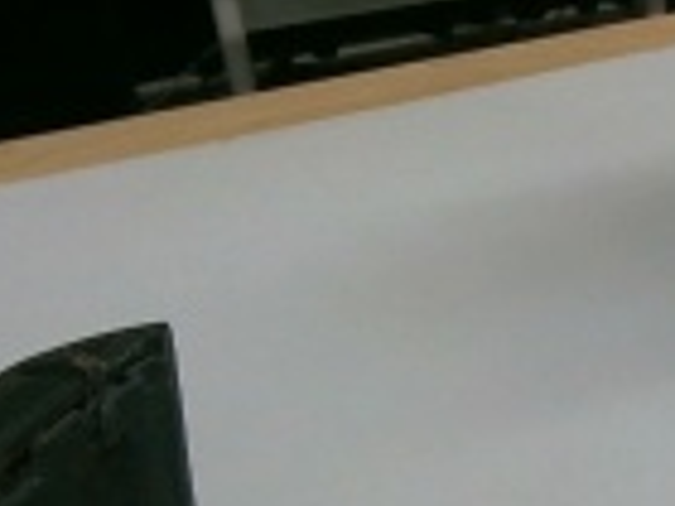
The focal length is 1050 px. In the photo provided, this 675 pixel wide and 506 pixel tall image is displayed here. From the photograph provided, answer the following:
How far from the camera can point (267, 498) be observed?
0.25m

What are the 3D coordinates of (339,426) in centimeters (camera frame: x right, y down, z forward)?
(0.1, 4.4, 27.2)

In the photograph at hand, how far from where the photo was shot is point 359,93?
0.52 metres

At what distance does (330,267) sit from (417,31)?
1.96m

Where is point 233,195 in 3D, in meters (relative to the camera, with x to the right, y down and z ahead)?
(-0.035, -0.020, 0.400)

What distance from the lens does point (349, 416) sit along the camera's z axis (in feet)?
0.90

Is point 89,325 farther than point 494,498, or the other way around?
point 89,325

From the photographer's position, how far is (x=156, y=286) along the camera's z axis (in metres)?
0.35

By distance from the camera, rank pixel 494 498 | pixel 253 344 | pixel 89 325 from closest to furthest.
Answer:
1. pixel 494 498
2. pixel 253 344
3. pixel 89 325

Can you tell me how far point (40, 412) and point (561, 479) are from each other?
7.01 inches

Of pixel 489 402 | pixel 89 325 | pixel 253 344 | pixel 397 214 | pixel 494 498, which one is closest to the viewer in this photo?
pixel 494 498

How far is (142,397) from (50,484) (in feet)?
0.04

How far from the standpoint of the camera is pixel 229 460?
10.57 inches

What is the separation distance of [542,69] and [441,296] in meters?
0.24

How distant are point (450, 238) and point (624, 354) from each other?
88 mm

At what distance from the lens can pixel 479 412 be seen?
0.27m

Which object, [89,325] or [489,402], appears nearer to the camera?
[489,402]

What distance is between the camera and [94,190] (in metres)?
0.42

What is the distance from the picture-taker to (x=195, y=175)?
1.372 feet

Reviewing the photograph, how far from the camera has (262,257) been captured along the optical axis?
356mm

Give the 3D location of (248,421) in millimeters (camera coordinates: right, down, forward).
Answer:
(-22, 44, 280)

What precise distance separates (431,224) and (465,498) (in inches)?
5.41
